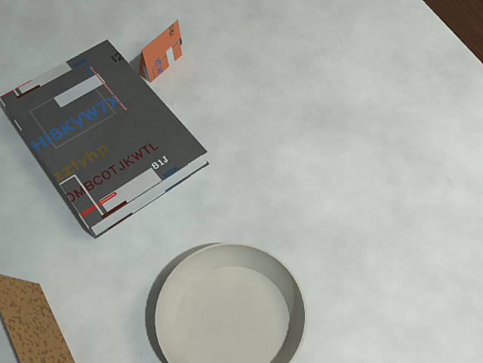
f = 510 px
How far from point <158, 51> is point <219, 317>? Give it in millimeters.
289 mm
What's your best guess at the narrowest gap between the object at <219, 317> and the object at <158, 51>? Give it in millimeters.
222 mm
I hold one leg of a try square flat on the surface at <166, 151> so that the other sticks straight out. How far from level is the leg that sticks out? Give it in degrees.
90°
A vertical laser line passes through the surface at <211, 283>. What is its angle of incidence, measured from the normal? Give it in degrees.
0°
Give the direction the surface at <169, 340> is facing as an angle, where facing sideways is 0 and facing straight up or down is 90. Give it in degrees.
27°
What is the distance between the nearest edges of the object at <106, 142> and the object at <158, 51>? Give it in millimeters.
7 mm
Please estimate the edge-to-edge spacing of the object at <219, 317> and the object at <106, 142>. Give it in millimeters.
80 mm
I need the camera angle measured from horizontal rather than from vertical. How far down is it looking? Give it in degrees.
60°
